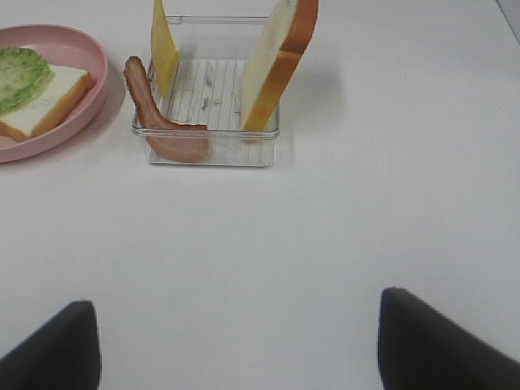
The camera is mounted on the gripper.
<question>Say whether the bacon strip seen at (184, 150) is left of the gripper. Return JSON.</question>
<answer>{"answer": true}</answer>
<question>For this image, determine the depth of the bacon strip seen at (184, 150). (Unit: inches) Return JSON.</question>
<answer>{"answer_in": 18.3}</answer>
<question>What lateral offset do the fingertips have to make up to be aligned with the bread slice seen at (43, 113) (inches)? Return JSON. Count right as positive.</question>
<answer>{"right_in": -6.9}</answer>
<question>Checking: how far is the bread slice seen at (43, 113) from my camera right now (inches)? Return JSON.</question>
<answer>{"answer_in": 19.6}</answer>
